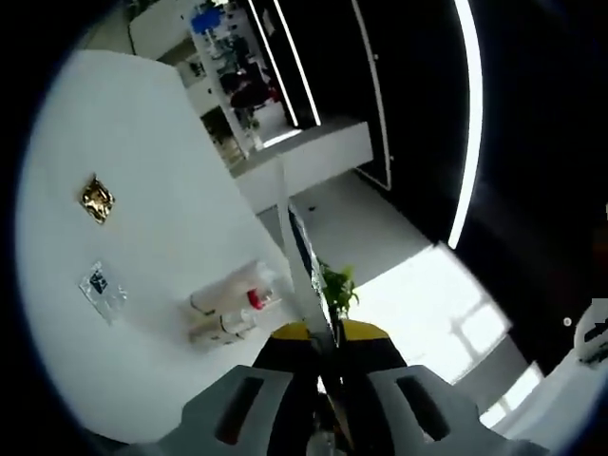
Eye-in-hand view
Of the point at column 394, row 309 and the point at column 271, row 173, the more remote from the camera is the point at column 271, row 173.
The point at column 407, row 232 and the point at column 216, row 110 sit about 11.7ft from each other.
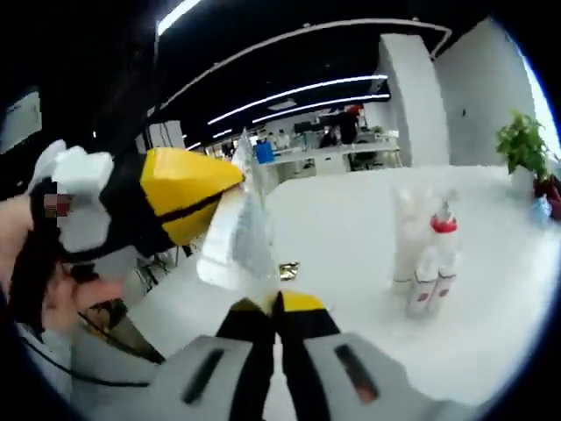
Of the point at column 327, row 169 and the point at column 181, row 160, the more remote from the camera is the point at column 327, row 169.
The point at column 339, row 100 and the point at column 419, row 252 sit about 18.4ft from each other.
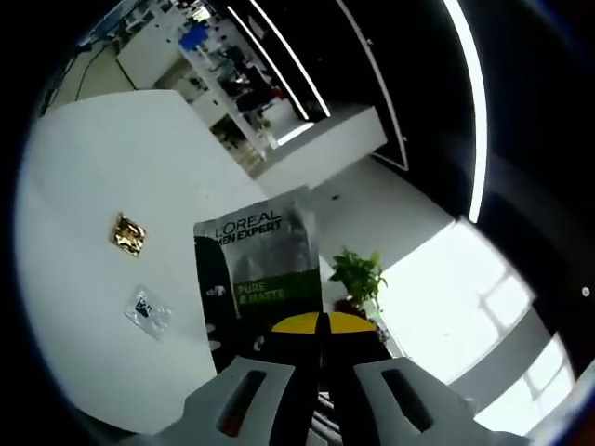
Of the point at column 424, row 326 and the point at column 341, row 229, the more remote from the camera is the point at column 341, row 229.
The point at column 275, row 141 and the point at column 334, row 128 sit about 8.8ft from each other.
